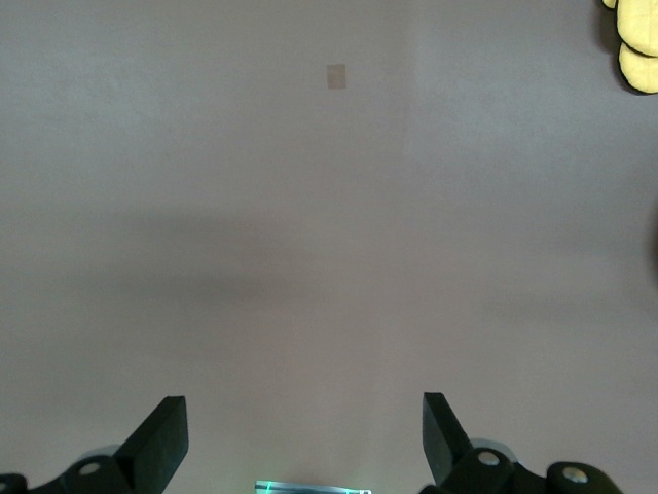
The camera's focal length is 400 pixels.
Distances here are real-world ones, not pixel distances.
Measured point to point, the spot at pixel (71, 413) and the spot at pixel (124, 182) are 40.0 centimeters apart.
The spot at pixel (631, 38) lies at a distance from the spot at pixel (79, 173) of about 72.8 centimeters.
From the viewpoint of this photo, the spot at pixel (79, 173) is 56.0 centimeters away.
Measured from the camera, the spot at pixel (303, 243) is 56.9 centimeters away.
